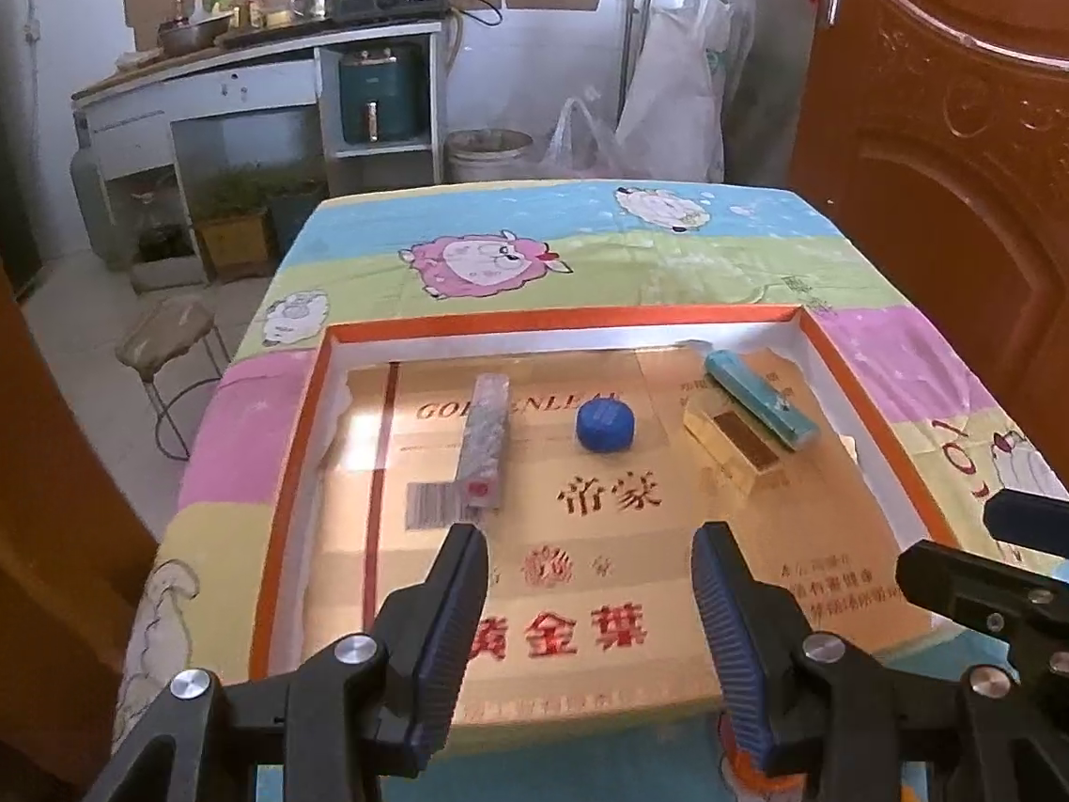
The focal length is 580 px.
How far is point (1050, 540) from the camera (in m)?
0.147
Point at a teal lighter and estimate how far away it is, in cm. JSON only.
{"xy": [762, 400], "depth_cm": 31.5}
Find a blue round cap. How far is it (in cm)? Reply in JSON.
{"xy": [605, 425], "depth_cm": 29.0}
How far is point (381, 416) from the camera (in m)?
0.302
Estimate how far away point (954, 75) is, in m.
0.578
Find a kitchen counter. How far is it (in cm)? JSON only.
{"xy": [262, 89], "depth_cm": 122.9}
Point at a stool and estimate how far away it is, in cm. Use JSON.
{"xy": [168, 334], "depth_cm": 94.9}
